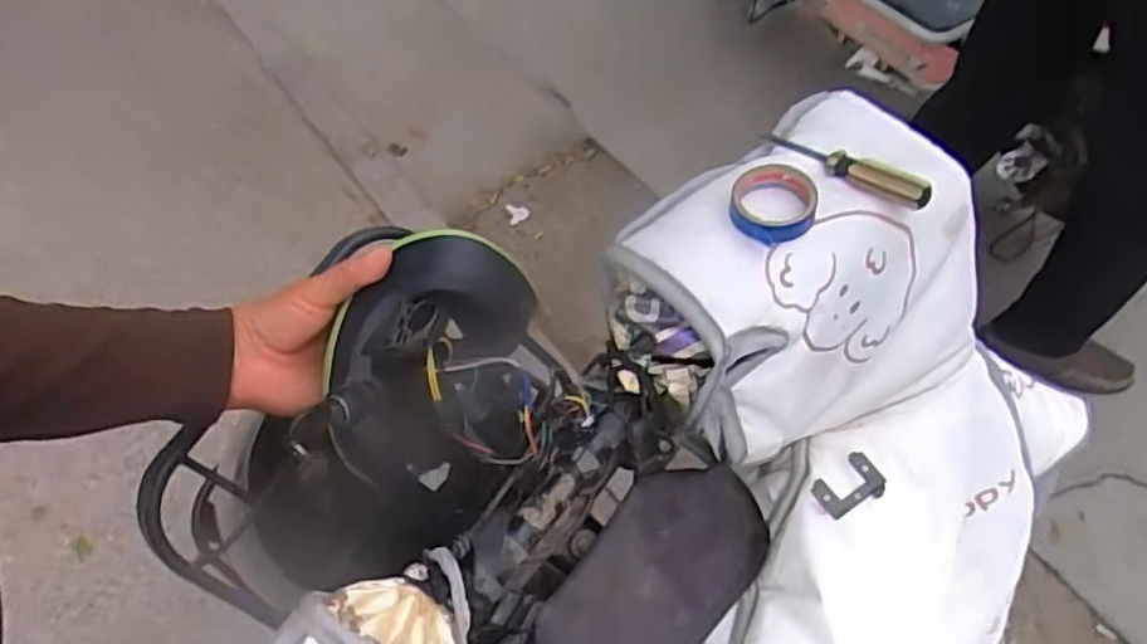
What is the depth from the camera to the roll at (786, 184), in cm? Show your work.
Edges: (728, 205), (818, 204)
Actual span across the line of sight ≈ 5.4 cm
Span in the image = √((818 - 728)² + (205 - 204)²) = 90 px
Focal length ≈ 790 px
Depth = focal length · actual span / span in the image = 790 · 5.4 / 90 = 47.4 cm
